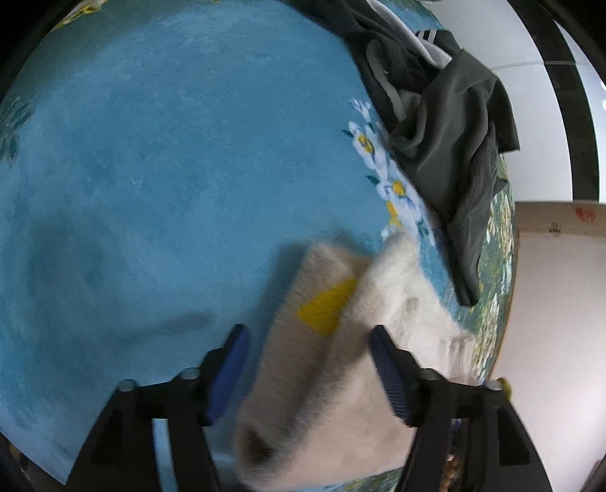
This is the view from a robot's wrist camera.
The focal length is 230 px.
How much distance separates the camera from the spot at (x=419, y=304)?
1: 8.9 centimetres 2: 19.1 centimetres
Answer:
2
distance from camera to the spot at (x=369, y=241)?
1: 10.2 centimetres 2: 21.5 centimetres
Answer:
2
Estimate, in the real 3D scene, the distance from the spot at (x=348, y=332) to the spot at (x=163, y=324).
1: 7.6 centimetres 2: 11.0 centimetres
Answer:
2
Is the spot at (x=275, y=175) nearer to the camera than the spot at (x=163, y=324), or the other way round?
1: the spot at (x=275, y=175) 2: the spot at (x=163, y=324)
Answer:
2
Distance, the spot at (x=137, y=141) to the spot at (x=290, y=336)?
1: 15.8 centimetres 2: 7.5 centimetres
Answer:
1
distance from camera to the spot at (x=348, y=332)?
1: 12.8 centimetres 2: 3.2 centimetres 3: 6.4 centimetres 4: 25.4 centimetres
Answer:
1
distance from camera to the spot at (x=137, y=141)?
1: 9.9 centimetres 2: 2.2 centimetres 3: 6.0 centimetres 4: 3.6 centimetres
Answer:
1
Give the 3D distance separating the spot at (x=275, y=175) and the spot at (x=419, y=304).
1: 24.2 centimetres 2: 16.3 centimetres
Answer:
2
